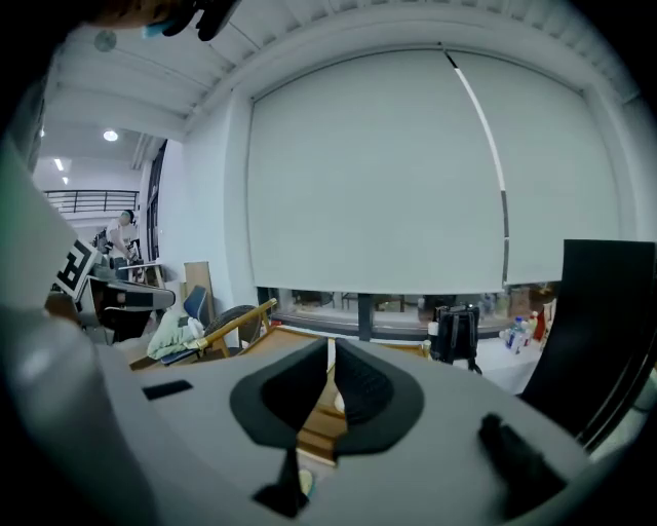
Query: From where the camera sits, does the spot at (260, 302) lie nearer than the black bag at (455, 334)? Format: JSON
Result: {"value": false}
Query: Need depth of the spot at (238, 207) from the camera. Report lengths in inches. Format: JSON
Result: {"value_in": 43.6}
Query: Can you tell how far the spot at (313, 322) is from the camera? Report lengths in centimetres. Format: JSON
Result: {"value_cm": 124.0}
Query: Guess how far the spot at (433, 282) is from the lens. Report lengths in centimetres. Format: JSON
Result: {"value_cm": 75.2}
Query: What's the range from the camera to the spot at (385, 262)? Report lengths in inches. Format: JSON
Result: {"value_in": 32.9}
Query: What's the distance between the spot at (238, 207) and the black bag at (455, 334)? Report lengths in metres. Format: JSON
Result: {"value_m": 1.676}
